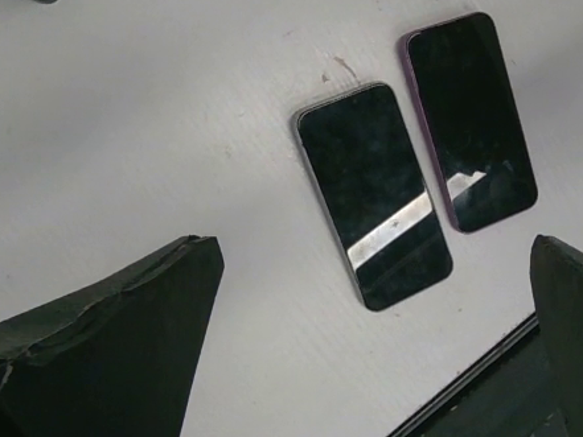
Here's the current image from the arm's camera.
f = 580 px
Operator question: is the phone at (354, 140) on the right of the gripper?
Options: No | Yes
No

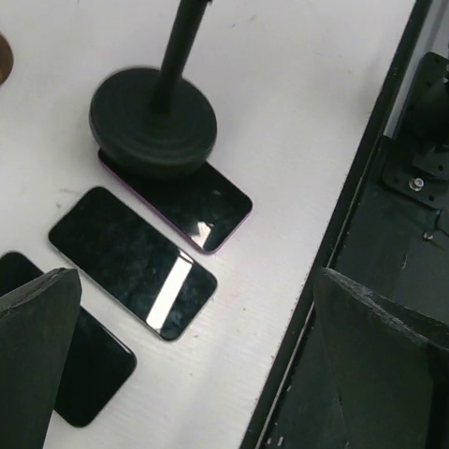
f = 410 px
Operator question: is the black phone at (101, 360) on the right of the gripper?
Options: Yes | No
No

